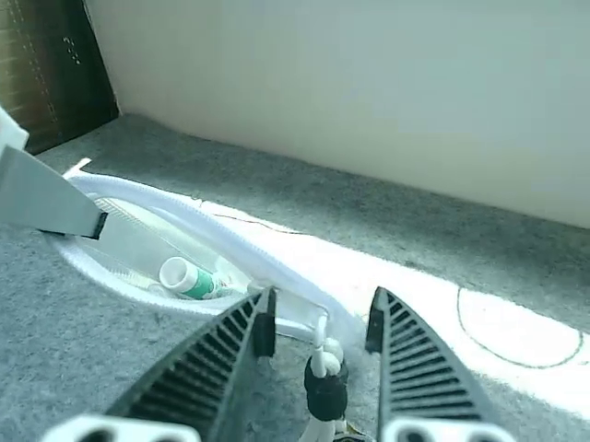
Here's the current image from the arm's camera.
the spot at 123,43 depth value: 65.5 cm
range to the spot at 525,66: 38.6 cm
far object the spot at 437,43 vs the spot at 401,419: the spot at 437,43
depth at the spot at 476,390: 8.5 cm
depth to the spot at 210,165: 59.4 cm
sensor-to-spot at 529,133 distance: 41.8 cm
